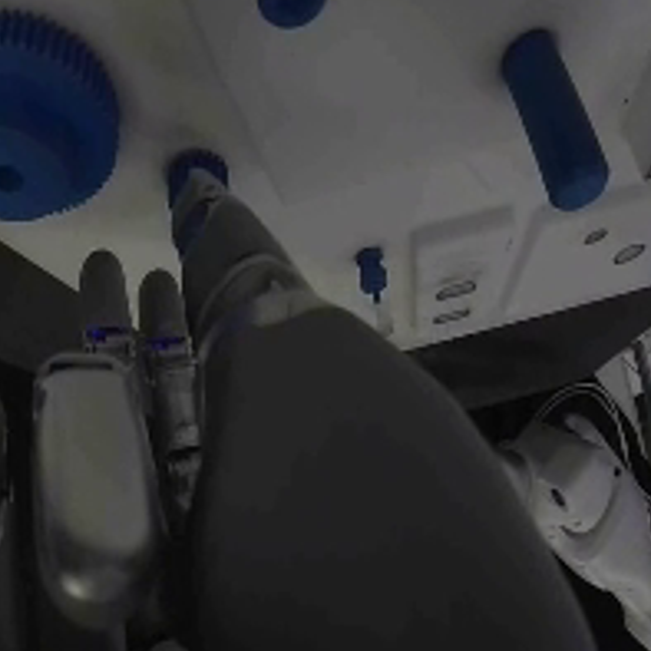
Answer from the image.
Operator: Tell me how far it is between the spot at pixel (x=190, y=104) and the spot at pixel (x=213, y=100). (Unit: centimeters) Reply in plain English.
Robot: About 0.7 cm apart.
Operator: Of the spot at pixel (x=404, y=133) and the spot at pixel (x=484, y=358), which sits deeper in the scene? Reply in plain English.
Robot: The spot at pixel (x=484, y=358) lies farther out.
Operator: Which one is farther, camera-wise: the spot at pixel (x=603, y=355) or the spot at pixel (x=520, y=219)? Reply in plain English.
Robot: That's the spot at pixel (x=603, y=355).
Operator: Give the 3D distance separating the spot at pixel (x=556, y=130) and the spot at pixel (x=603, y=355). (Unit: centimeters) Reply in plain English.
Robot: roughly 57.7 cm
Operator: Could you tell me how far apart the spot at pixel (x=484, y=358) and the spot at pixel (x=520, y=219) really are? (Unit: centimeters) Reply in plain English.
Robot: Somewhere around 25.2 cm.
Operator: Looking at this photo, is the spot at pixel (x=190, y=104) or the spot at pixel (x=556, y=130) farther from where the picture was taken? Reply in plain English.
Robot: The spot at pixel (x=190, y=104), it's more distant.
